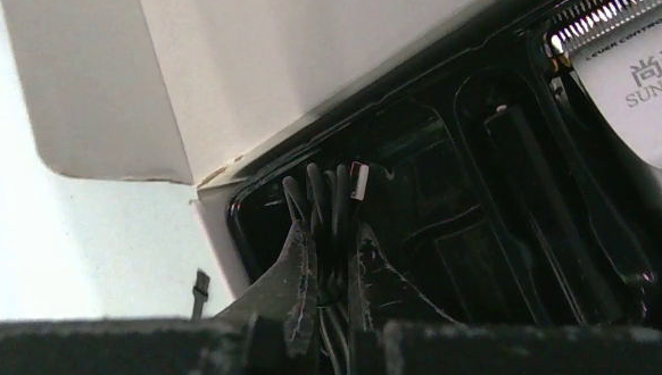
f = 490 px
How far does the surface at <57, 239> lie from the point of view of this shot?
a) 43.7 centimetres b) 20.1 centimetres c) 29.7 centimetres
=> a)
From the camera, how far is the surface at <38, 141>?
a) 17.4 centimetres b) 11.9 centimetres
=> a)
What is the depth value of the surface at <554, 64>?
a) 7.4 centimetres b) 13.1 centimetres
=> b)
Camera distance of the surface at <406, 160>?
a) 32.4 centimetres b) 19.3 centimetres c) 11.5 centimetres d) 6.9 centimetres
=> b)
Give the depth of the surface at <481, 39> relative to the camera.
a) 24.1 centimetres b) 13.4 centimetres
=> b)
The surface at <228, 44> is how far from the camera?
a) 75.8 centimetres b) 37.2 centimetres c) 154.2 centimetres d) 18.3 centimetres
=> d)
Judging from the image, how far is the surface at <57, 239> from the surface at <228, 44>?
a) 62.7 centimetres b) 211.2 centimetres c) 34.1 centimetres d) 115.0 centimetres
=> c)
